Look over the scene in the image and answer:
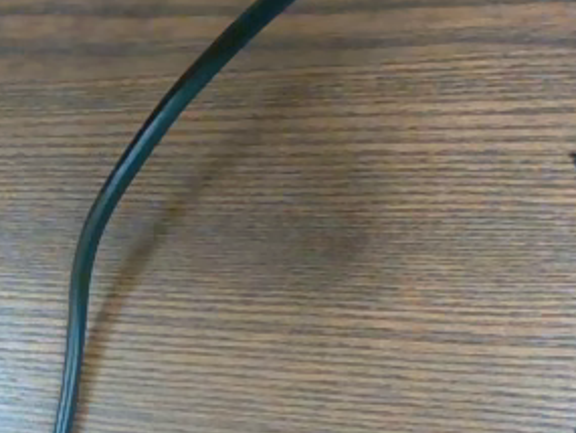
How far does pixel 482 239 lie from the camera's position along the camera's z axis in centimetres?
15.4

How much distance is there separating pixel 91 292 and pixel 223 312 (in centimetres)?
3.7

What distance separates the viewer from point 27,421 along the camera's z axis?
0.600ft

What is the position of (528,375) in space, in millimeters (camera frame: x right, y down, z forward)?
(55, 36, 154)

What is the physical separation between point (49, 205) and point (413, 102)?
0.326 ft

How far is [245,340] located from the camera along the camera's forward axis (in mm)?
168

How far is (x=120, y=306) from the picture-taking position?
0.572ft

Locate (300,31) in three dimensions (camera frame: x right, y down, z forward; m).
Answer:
(0.003, -0.045, 0.158)

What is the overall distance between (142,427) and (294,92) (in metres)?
0.097

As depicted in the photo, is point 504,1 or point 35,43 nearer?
point 504,1

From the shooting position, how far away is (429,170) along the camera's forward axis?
155mm

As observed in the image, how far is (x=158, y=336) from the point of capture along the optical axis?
0.567 ft

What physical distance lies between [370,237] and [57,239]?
0.084 metres

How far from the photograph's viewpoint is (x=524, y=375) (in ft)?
0.506

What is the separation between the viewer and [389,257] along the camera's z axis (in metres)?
0.159

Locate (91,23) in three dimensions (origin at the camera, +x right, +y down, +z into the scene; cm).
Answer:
(-5.2, -5.1, 16.9)

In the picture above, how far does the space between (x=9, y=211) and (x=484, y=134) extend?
0.414 feet

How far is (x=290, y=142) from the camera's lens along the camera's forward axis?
6.34 inches

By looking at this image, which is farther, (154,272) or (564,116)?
(154,272)

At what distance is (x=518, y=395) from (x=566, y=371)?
12 millimetres

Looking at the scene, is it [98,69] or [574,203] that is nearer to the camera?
[574,203]
